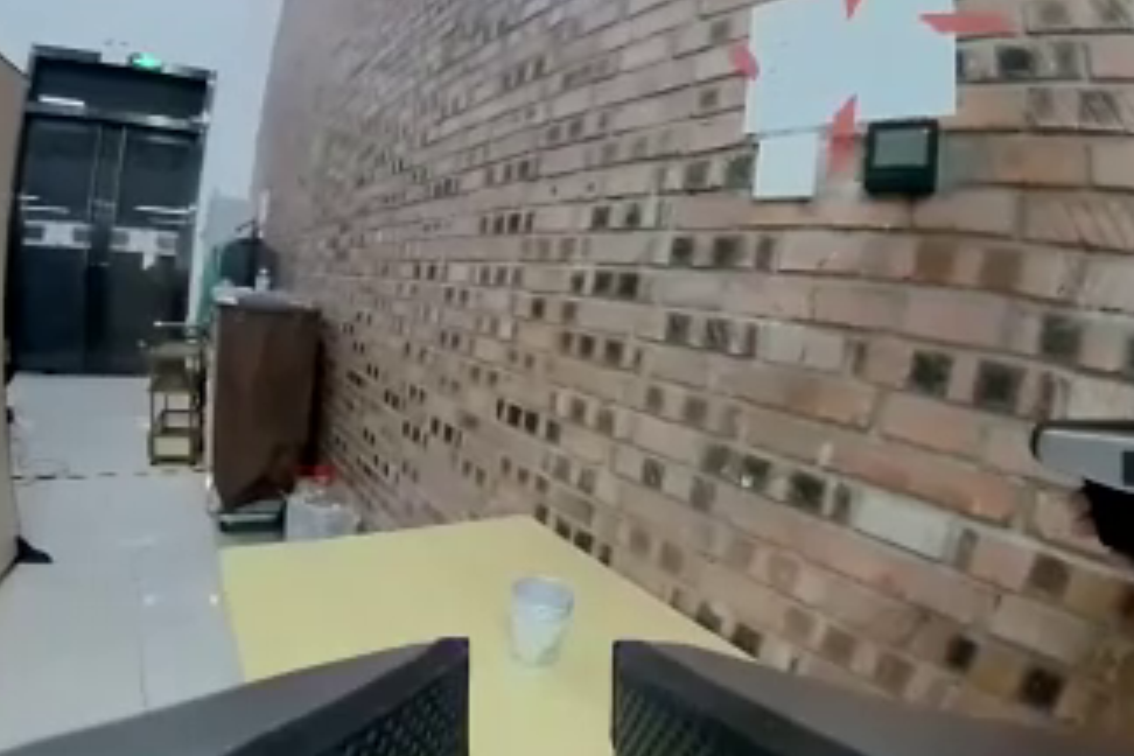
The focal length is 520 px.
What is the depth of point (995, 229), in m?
0.45
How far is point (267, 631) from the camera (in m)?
0.59
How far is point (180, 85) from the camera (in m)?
4.17
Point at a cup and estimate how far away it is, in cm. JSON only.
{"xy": [537, 621], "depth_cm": 58.4}
